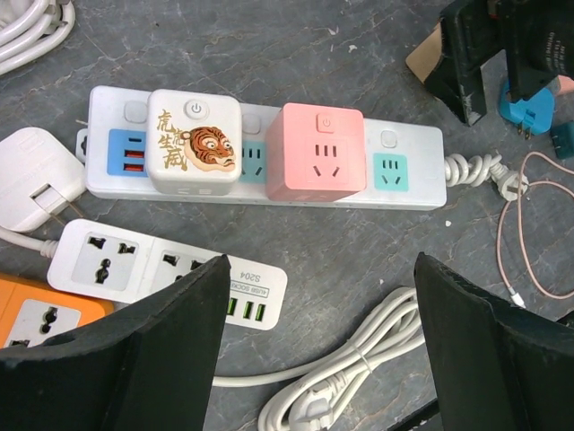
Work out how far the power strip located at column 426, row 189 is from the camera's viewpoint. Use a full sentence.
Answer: In camera coordinates, the power strip located at column 426, row 189 has a depth of 35.0 centimeters.
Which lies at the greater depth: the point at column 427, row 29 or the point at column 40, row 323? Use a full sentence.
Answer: In this photo, of the point at column 427, row 29 and the point at column 40, row 323, the more distant one is the point at column 427, row 29.
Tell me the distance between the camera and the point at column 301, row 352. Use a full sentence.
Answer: The point at column 301, row 352 has a depth from the camera of 33.1 centimeters.
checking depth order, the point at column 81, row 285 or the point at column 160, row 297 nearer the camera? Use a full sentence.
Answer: Of the point at column 81, row 285 and the point at column 160, row 297, the camera is closer to the point at column 160, row 297.
